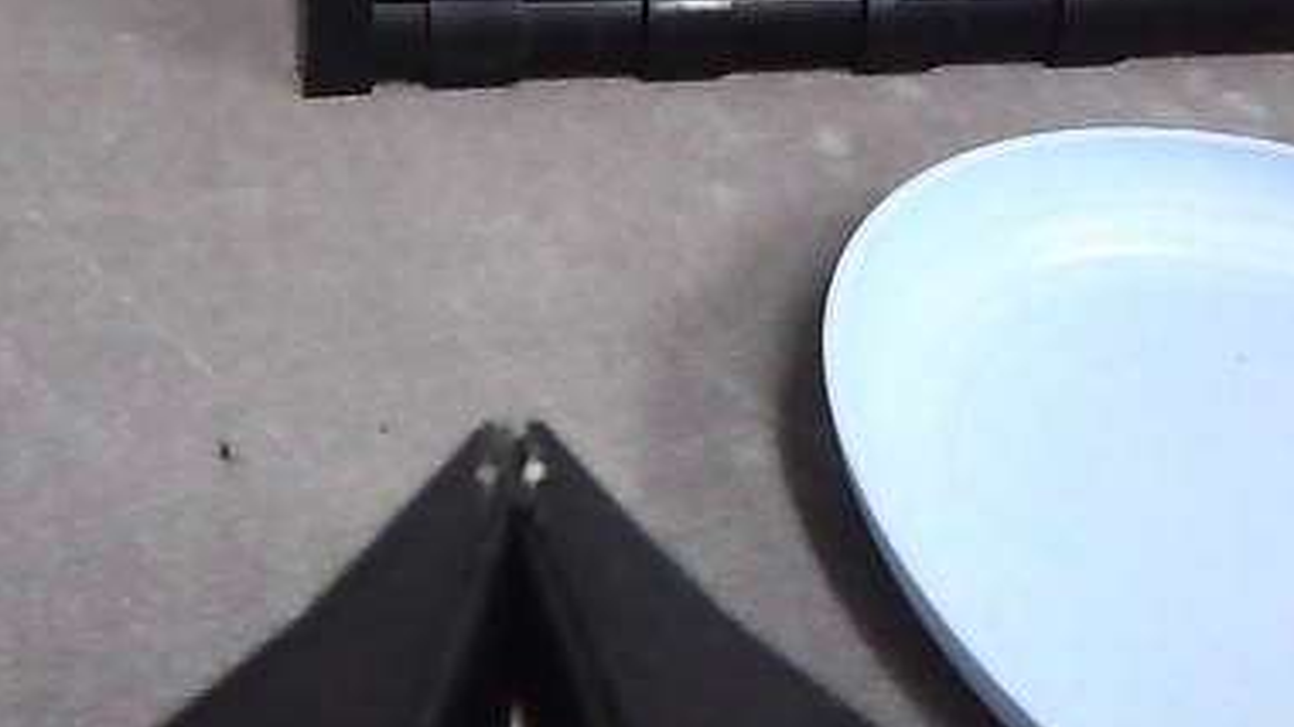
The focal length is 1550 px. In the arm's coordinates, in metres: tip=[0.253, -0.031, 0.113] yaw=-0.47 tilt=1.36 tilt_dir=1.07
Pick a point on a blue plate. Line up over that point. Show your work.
Blue plate: at (1254, 469)
Where the gripper would land: below the image
Offset right in the image ≈ 0.152 m
Offset up in the image ≈ 0.118 m
Image right, in the arm's axes = (cos(yaw), sin(yaw)) = (cos(-0.47), sin(-0.47)) = (0.892, -0.453)
Image up, in the arm's axes = (-sin(yaw), cos(yaw)) = (0.453, 0.892)
Move = offset right × image right + offset up × image up = 0.152 × (0.892, -0.453) + 0.118 × (0.453, 0.892) = (0.189, 0.036) m
Goal = tip + move = (0.253, -0.031) + (0.189, 0.036) = (0.442, 0.005) m
Length of the move = √(0.189² + 0.036²) = 0.192 m
Lined up before the move (within 0.02 m)? 0.192 ≥ 0.02, so no
